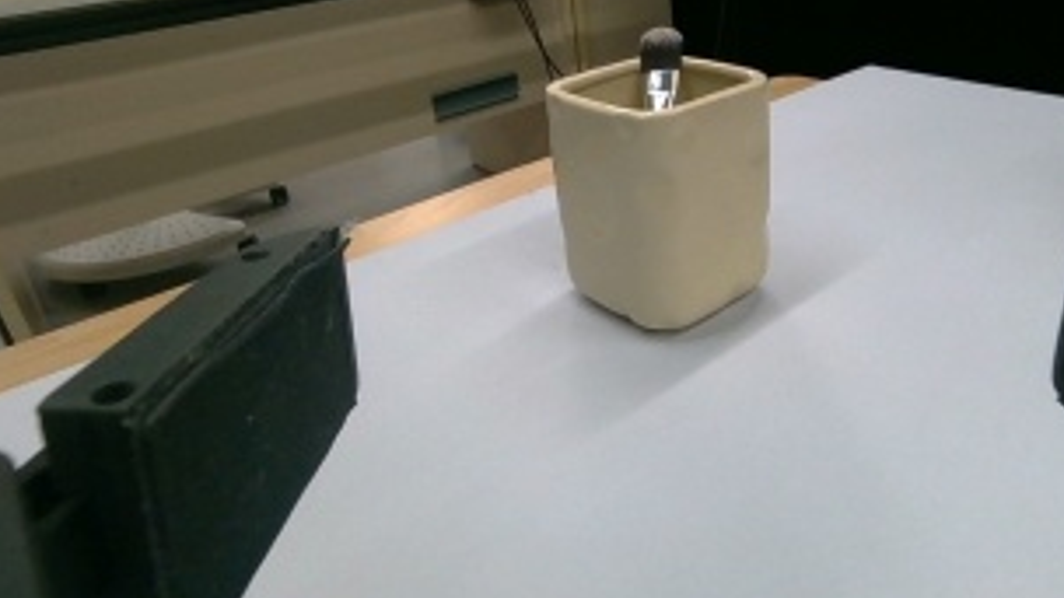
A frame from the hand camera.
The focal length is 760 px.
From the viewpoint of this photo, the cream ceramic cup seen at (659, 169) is 307 millimeters away.
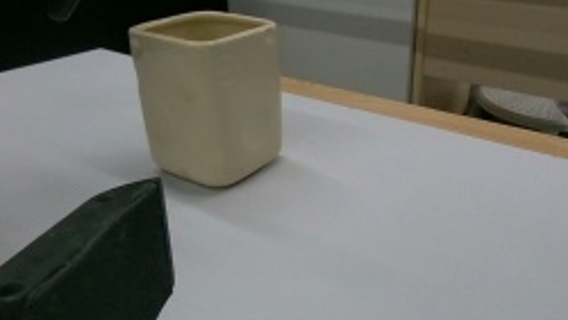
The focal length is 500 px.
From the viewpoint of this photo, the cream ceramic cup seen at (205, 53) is 301 millimeters away.
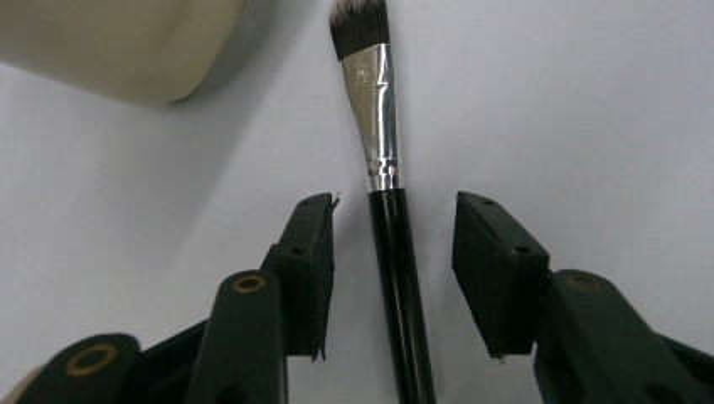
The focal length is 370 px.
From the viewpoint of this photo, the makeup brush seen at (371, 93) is 116 millimeters away.
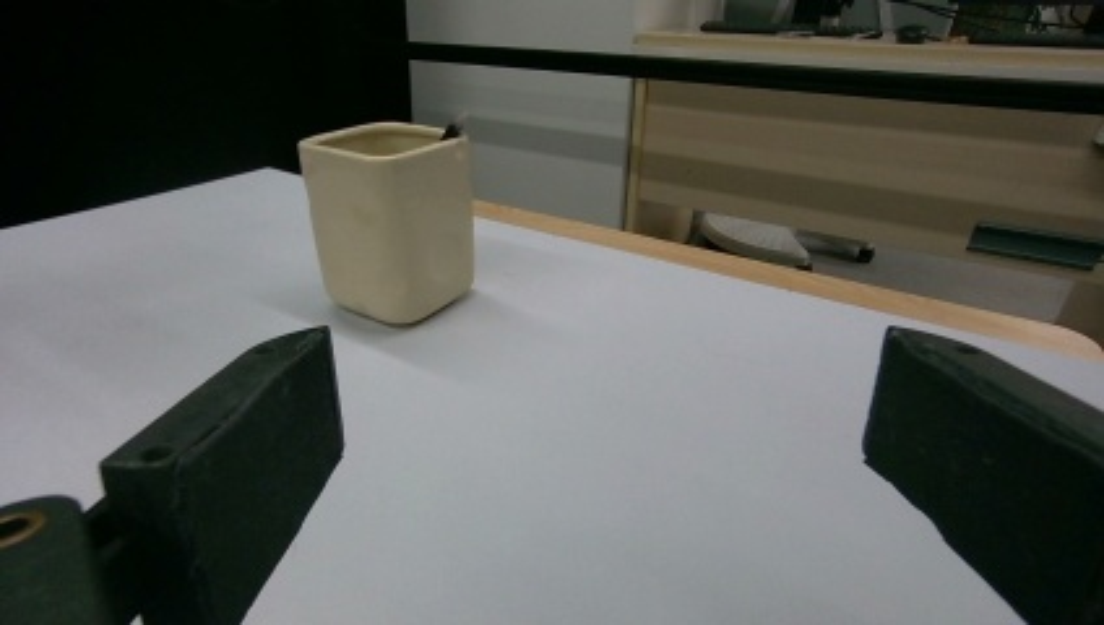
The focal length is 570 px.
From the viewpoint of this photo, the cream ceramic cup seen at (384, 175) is 300 millimeters away.
